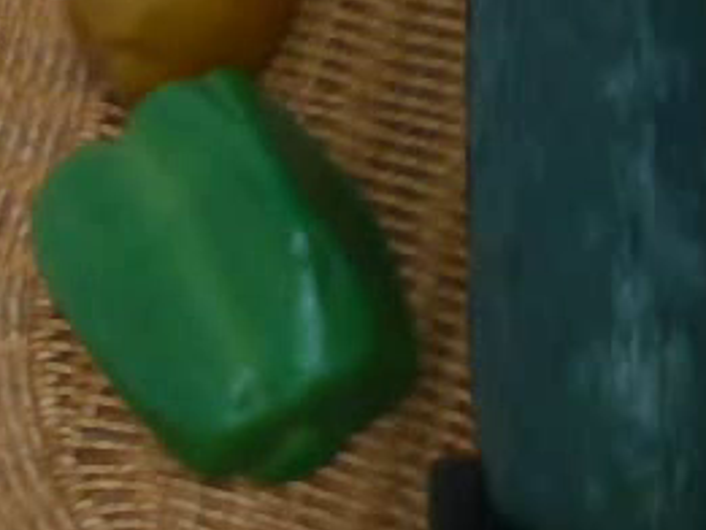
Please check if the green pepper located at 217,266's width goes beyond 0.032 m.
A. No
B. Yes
B. Yes
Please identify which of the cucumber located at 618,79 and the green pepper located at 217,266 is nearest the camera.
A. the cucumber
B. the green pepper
A. the cucumber
